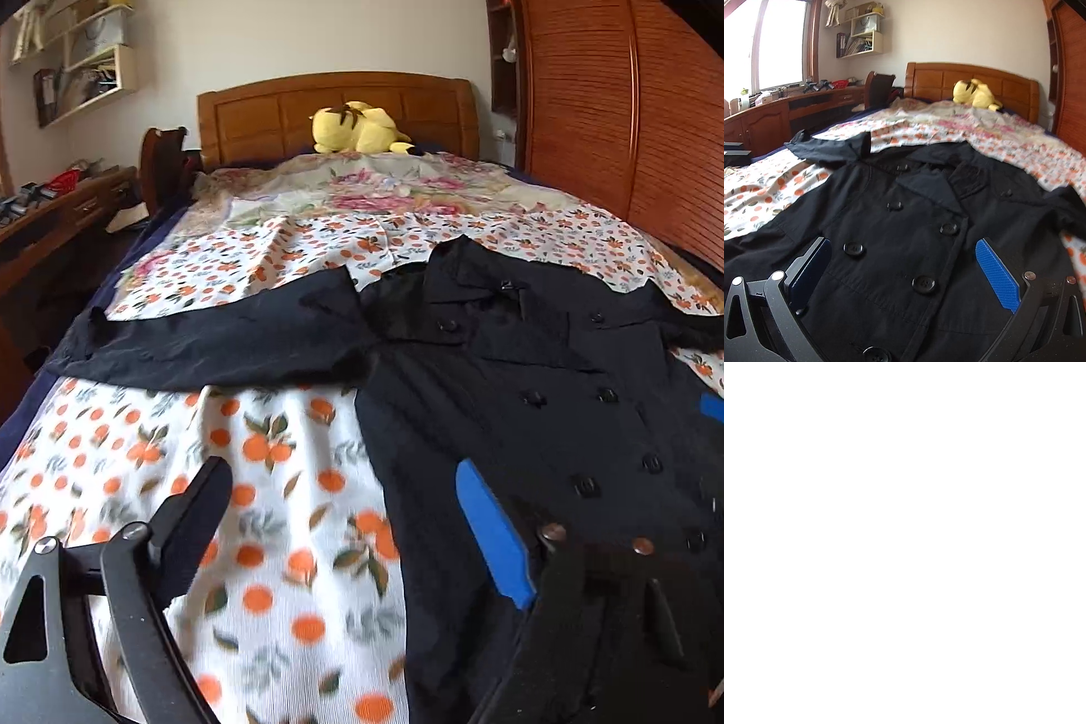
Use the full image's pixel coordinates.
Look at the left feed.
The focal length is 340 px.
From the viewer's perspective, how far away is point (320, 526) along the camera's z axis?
0.20m

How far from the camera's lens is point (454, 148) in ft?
5.18

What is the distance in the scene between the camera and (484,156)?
5.584 ft

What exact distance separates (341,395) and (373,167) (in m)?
1.19

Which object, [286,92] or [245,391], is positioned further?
[286,92]

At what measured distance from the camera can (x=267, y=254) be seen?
1.720ft

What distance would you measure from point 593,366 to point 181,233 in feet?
2.94

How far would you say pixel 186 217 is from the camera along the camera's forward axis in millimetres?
873

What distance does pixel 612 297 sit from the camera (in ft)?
1.34

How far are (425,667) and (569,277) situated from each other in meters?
0.51

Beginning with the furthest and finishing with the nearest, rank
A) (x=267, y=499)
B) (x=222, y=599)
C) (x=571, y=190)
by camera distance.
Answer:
(x=571, y=190) > (x=267, y=499) > (x=222, y=599)

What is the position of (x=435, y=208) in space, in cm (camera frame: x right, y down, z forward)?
(18.6, -38.0, 78.2)

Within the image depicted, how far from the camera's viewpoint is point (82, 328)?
341 millimetres

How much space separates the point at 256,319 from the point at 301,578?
8.96 inches

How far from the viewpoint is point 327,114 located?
123.3cm

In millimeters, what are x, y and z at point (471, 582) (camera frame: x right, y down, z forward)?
(61, 118, 154)

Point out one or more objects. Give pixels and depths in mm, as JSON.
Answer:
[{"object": "bed", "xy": [268, 501], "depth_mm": 217}]

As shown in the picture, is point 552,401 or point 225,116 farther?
point 225,116
